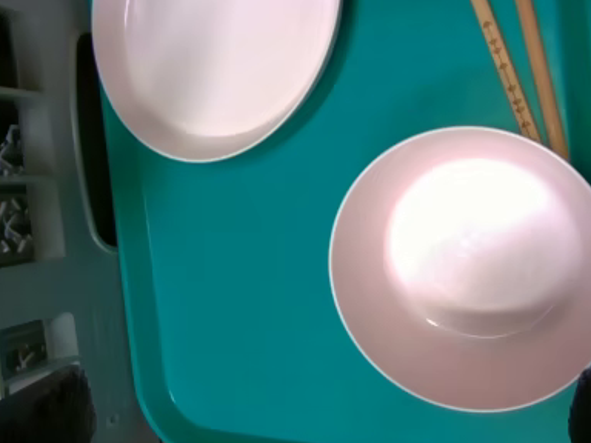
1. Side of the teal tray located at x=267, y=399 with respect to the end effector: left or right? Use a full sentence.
In this image, the teal tray sits on the gripper's left.
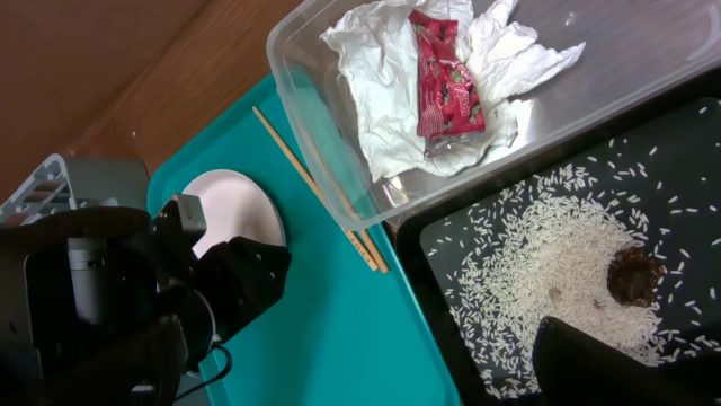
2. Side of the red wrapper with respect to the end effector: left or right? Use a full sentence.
In this image, the red wrapper sits on the gripper's right.
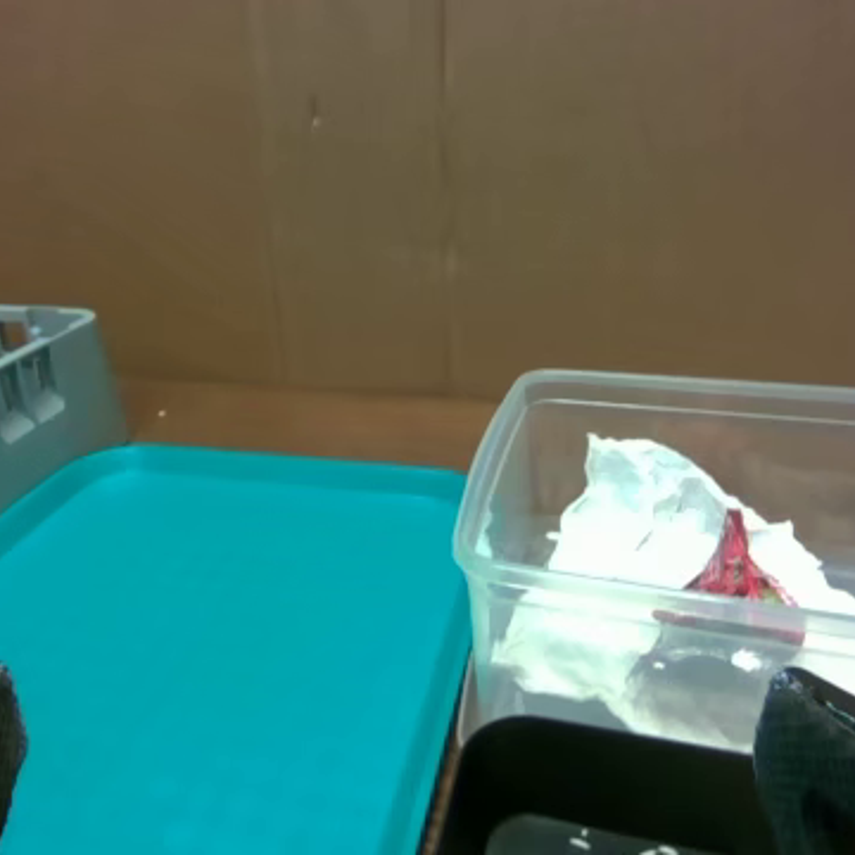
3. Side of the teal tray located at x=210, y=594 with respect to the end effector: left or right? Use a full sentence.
In this image, the teal tray sits on the gripper's left.
